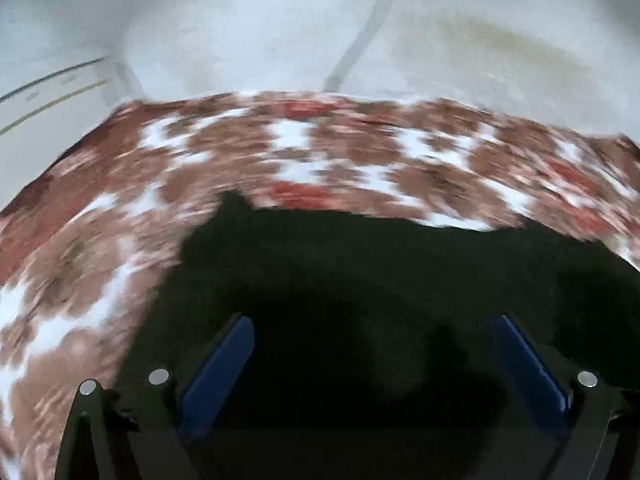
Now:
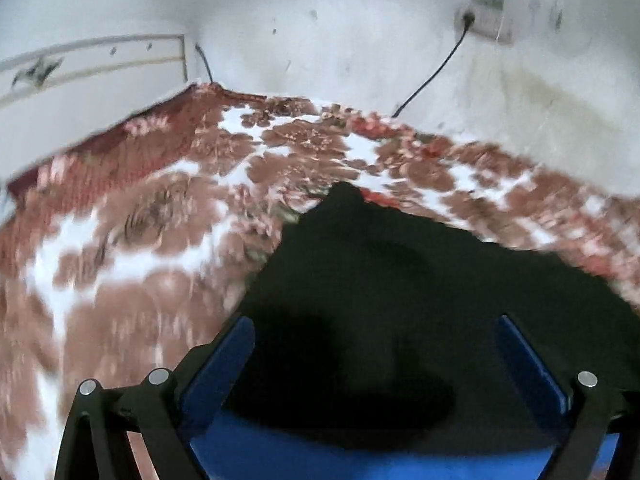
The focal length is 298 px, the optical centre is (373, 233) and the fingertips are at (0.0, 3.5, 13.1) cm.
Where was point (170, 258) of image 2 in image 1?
[80, 316]
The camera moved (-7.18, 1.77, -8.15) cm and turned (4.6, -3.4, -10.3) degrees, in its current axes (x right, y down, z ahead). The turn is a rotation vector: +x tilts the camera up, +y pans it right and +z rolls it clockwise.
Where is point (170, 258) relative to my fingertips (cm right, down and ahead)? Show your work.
Match in image 1: (80, 316)
Lens distortion: too large to triangulate
Depth by eye ~ 27.1 cm
Right of the camera ~ -22.4 cm
Down from the camera ~ 2.7 cm
Offset = (right, down, depth) - fingertips = (-22.4, 2.7, 27.1) - (0.0, 3.5, 13.1) = (-22.4, -0.8, 14.0) cm
Between the fingers? no
